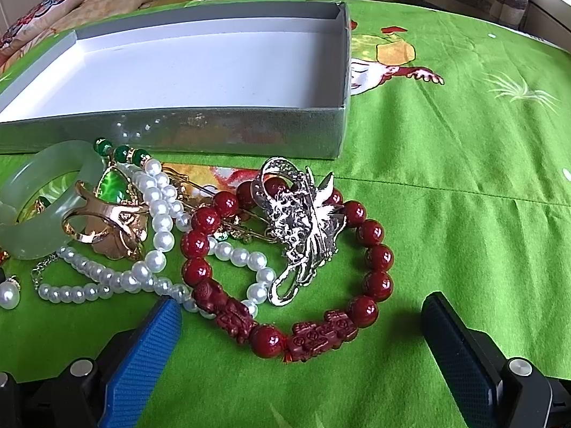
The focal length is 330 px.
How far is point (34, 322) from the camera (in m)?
0.111
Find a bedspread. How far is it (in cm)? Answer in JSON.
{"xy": [489, 191], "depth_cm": 15.2}
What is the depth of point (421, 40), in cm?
26.7
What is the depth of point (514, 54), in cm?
27.2
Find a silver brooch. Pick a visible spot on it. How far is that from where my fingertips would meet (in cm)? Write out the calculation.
Where the fingertips would meet: at (305, 304), depth: about 12.9 cm
Silver brooch: at (306, 224), depth: about 13.1 cm
Forward = object depth - fingertip depth = 13.1 - 12.9 = 0.2 cm
Right of the fingertips: about 0.0 cm
Down from the fingertips: about -3.2 cm
Distance = sqrt(forward^2 + right^2 + down^2) = sqrt(0.2^2 + 0.0^2 + (-3.2)^2) = 3.2 cm
